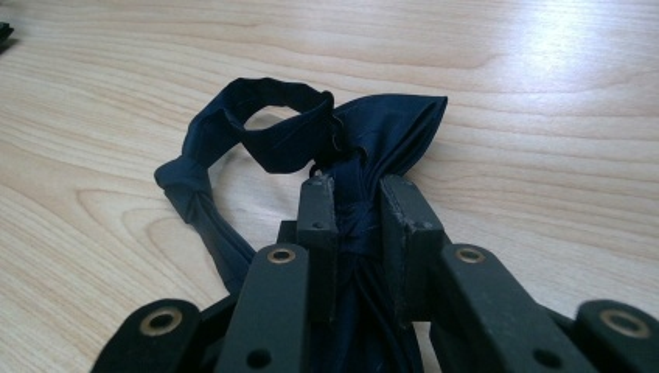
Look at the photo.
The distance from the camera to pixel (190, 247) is 0.122 metres.
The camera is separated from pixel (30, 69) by 0.218 metres.
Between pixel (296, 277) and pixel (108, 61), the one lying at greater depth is pixel (108, 61).
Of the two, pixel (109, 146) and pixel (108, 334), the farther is pixel (109, 146).
